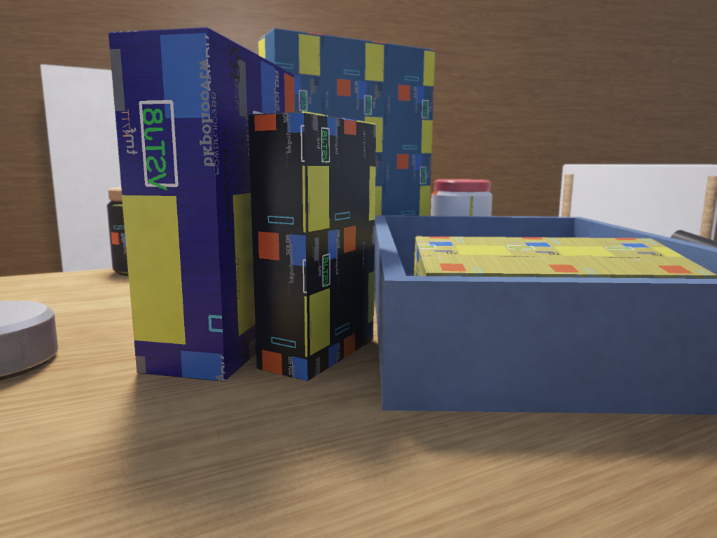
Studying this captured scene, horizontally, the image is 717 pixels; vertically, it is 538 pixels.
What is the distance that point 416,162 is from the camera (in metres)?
0.665

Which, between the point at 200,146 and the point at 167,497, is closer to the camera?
the point at 167,497

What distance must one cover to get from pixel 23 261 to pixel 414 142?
331.1 cm

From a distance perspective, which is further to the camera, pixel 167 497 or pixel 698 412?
pixel 698 412

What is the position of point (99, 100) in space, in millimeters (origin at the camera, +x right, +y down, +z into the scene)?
(-1345, -876, 2650)

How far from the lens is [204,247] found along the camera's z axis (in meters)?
0.309

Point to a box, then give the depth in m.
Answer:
(190, 193), 0.304 m

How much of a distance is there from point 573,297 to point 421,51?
1.535ft

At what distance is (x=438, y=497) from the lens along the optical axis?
21.2cm

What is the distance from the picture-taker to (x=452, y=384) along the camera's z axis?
284 mm

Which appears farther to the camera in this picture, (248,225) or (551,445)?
(248,225)

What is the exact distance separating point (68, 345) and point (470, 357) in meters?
0.303

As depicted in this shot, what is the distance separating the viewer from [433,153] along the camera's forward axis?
3.552 meters

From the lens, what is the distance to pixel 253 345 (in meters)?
0.367

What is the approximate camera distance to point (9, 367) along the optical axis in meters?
0.323

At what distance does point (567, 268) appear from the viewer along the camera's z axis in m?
0.352

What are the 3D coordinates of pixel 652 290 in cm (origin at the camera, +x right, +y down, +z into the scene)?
(15.7, 1.1, 27.2)

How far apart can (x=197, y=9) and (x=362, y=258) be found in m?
3.284
